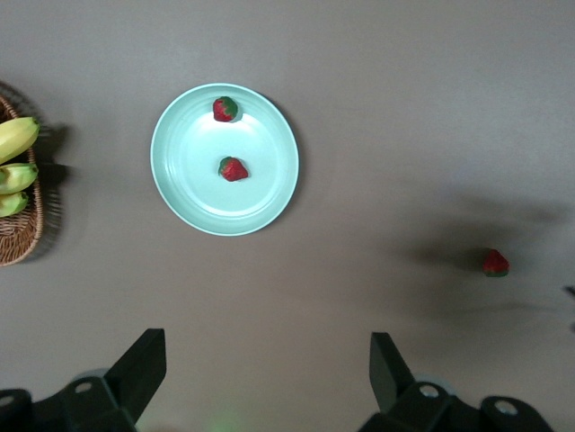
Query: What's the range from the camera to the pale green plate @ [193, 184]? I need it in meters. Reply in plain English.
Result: The picture puts the pale green plate @ [193, 184] at a depth of 0.488 meters.
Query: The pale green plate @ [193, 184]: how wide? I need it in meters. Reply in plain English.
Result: The pale green plate @ [193, 184] is roughly 0.199 meters across.
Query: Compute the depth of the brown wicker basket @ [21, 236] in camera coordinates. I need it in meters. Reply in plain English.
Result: Seen from the camera, the brown wicker basket @ [21, 236] lies at a depth of 0.532 meters.
